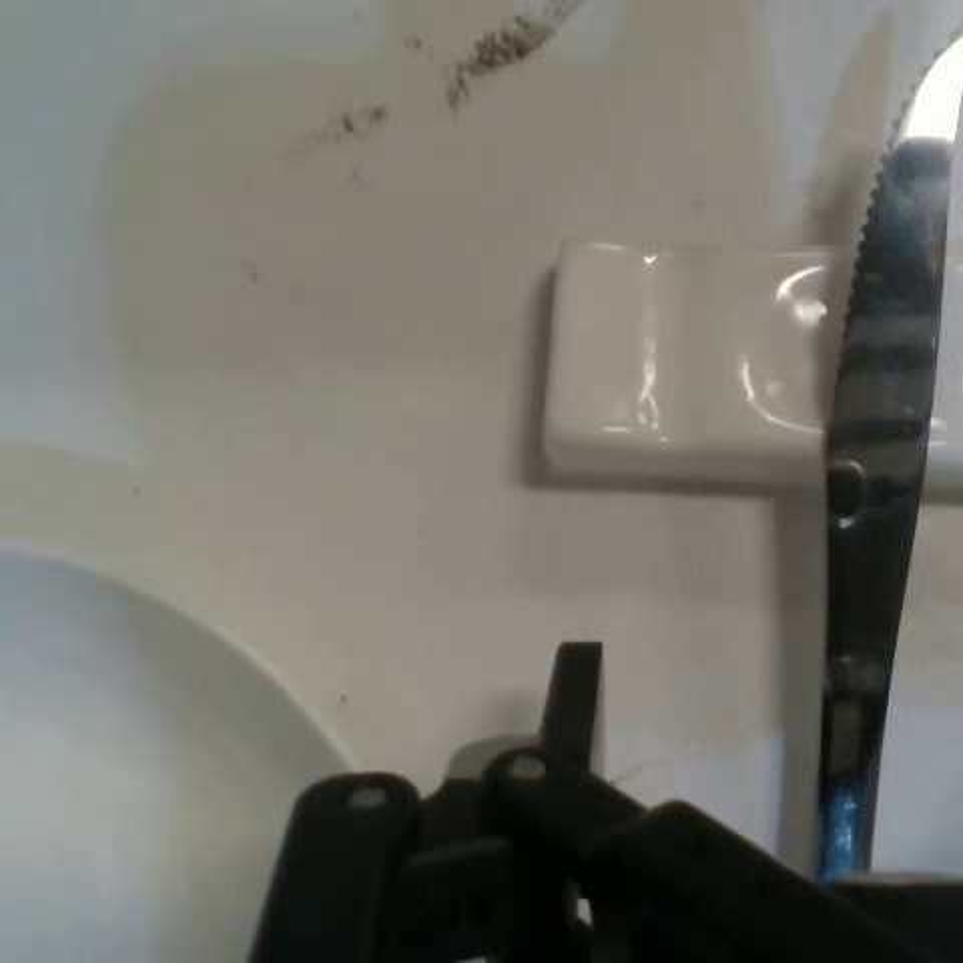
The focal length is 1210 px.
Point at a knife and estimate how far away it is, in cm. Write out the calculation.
Location: (879, 416)
Endpoints: (820, 838), (931, 63)
Size in pixels = √((931 − 820)² + (838 − 63)²) = 783 px
Physical size ≈ 13.7 cm
Distance from the camera = focal length × physical size ÷ size in pixels = 1210 × 13.7 ÷ 783 = 21.2 cm
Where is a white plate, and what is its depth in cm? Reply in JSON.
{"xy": [157, 757], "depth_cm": 19.7}
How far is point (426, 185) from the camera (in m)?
0.22
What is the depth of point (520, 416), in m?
0.21
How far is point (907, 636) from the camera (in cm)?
21.0
